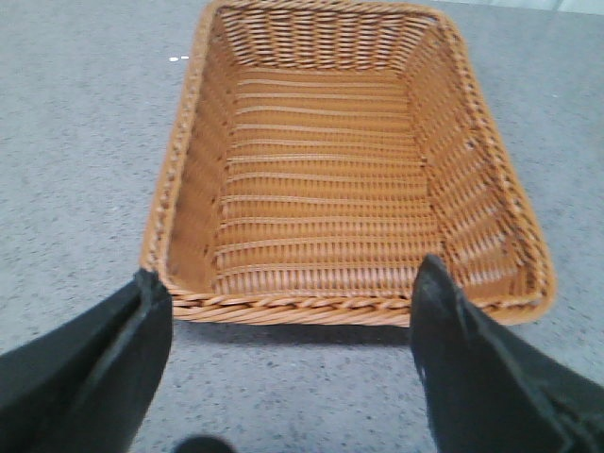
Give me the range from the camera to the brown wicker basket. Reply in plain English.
That's 403 mm.
